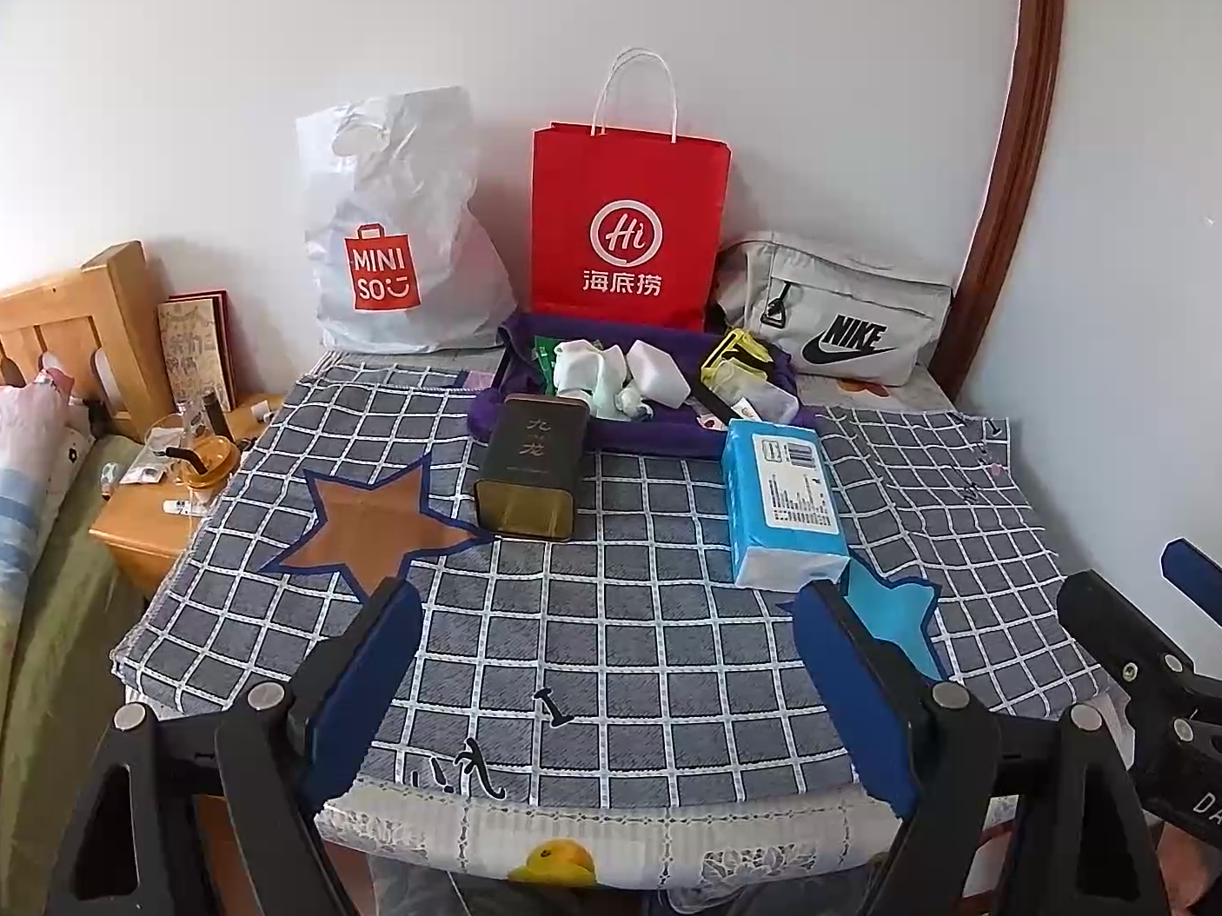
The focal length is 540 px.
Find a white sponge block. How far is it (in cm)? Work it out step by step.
Position in the image: (652, 366)
Endpoints: (636, 341), (677, 408)
Apparent size = √((677 − 636)² + (408 − 341)²) = 79 px
Physical size ≈ 9.1 cm
Distance = focal length × physical size / apparent size = 540 × 9.1 / 79 = 62.2 cm
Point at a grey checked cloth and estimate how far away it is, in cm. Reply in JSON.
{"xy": [608, 667], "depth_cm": 35.4}
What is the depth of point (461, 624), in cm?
36.5
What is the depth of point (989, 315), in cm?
73.3
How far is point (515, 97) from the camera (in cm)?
59.1
